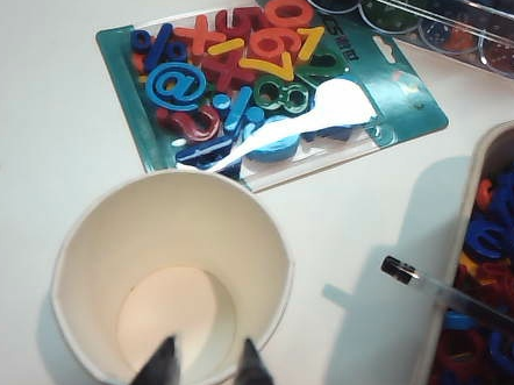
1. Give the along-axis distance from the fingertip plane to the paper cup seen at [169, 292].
4.6 inches
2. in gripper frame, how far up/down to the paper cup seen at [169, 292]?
down 3.8 inches
